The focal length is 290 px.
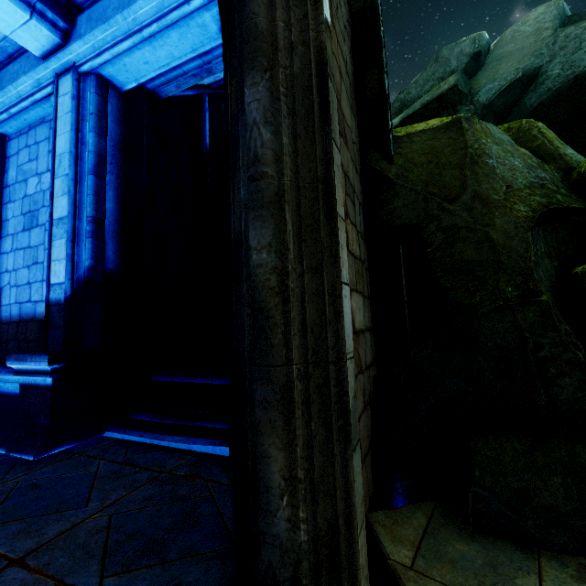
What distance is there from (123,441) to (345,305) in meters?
3.83

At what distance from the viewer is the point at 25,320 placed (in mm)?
5254

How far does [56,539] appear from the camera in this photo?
2070 millimetres

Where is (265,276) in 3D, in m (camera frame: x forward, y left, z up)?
(1.44, 0.13, 0.08)

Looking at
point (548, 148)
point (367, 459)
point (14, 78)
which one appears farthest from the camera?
point (14, 78)

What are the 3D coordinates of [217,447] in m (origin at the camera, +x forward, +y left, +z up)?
(3.36, 0.87, -1.77)

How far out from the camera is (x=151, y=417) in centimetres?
425

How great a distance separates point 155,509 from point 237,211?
245cm

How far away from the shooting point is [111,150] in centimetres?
475

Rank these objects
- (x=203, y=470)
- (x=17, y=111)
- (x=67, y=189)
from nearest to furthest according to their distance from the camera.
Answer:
(x=203, y=470) < (x=67, y=189) < (x=17, y=111)

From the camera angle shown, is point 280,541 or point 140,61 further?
point 140,61

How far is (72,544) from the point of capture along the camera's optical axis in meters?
2.02

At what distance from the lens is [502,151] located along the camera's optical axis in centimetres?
319

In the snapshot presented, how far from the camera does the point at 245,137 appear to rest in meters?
1.63

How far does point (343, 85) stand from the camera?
276 cm

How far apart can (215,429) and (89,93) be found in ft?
17.8

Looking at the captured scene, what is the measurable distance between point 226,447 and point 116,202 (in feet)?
13.5

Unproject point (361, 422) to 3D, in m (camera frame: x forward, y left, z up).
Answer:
(2.27, -0.53, -1.00)

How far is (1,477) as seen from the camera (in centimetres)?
304

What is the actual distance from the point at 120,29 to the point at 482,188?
17.1 feet

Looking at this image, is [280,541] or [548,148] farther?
[548,148]

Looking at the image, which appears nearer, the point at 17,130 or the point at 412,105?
the point at 17,130

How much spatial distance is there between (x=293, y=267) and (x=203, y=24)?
4.49 metres
